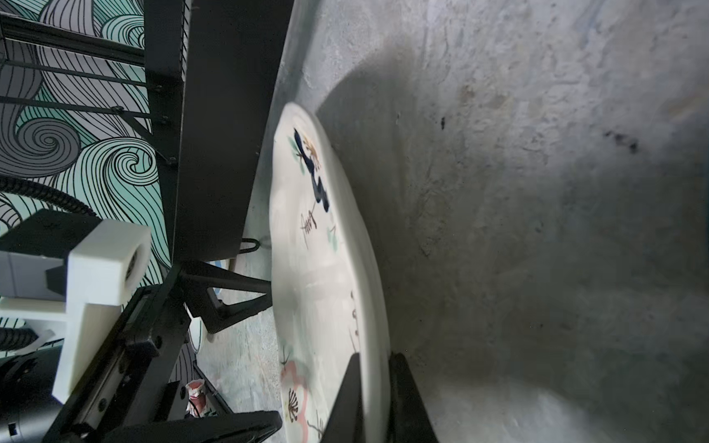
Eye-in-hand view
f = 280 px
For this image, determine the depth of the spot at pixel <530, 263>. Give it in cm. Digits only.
9.0
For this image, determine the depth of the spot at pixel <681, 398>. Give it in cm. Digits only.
6.4
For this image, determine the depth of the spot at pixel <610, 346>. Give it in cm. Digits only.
7.5
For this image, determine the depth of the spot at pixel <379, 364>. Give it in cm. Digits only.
7.5
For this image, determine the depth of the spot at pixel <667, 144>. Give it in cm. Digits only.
6.2
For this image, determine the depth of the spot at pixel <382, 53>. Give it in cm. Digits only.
13.7
